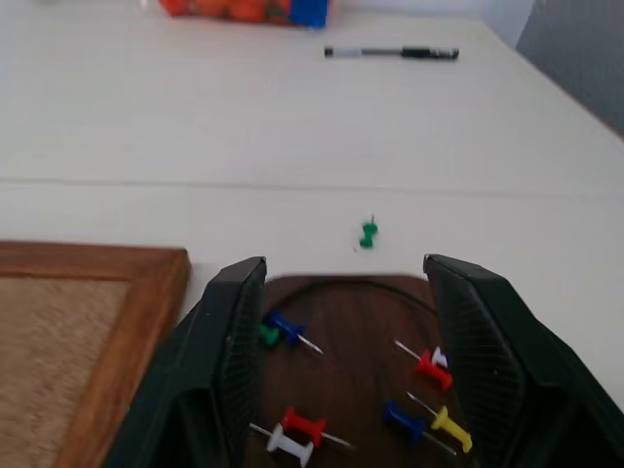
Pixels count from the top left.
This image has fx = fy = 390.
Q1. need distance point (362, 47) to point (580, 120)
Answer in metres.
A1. Approximately 0.227 m.

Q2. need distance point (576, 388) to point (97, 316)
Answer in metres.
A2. Approximately 0.150 m.

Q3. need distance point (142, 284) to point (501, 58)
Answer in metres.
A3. Approximately 0.462 m.

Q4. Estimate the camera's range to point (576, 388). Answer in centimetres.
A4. Point (576, 388) sits about 5.9 cm away.

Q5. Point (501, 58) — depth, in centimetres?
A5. The camera is 43.6 cm from point (501, 58).

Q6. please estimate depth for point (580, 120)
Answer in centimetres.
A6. I'd say 33.3 cm.

